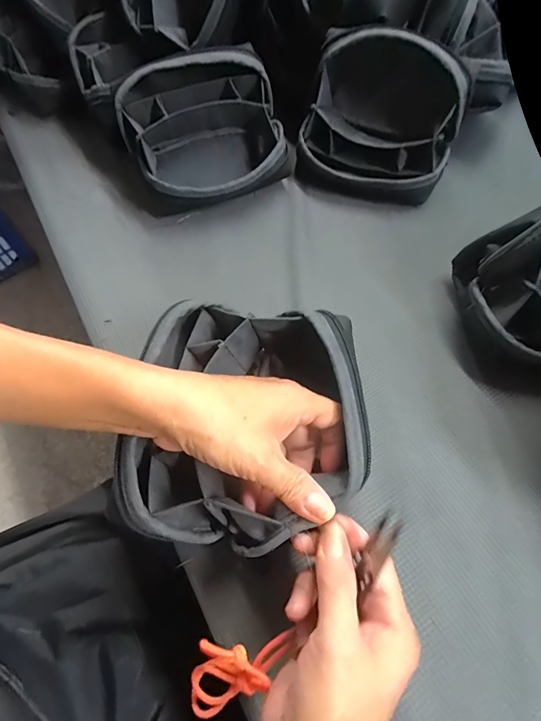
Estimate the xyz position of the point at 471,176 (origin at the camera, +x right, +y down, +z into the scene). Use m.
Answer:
(0.247, -0.226, 0.475)

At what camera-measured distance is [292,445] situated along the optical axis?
0.810ft

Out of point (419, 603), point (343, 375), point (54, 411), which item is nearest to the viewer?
point (54, 411)

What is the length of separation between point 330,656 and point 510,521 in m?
0.195

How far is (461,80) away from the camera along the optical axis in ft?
1.240

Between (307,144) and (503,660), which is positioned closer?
(503,660)

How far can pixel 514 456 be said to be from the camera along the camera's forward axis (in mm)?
320

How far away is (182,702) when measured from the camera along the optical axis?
0.337 meters

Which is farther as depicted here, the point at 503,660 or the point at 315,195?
the point at 315,195

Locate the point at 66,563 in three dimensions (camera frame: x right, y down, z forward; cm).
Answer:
(-19.6, 19.5, 37.2)

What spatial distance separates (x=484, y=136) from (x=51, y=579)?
2.331ft

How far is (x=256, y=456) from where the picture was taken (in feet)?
0.634

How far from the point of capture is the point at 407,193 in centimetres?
44.4

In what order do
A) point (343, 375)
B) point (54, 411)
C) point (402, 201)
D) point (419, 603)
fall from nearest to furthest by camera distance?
point (54, 411), point (343, 375), point (419, 603), point (402, 201)

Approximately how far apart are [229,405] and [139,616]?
0.289m

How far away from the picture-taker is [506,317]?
31.1 centimetres

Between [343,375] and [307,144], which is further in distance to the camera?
[307,144]

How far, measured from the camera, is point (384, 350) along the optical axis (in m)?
0.385

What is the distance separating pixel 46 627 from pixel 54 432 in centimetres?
97.2

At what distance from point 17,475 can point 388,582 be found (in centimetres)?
126.5

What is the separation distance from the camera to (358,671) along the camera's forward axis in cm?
16.8

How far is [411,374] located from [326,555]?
22.0 centimetres

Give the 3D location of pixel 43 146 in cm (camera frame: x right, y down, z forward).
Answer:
(-31.2, -29.4, 53.2)
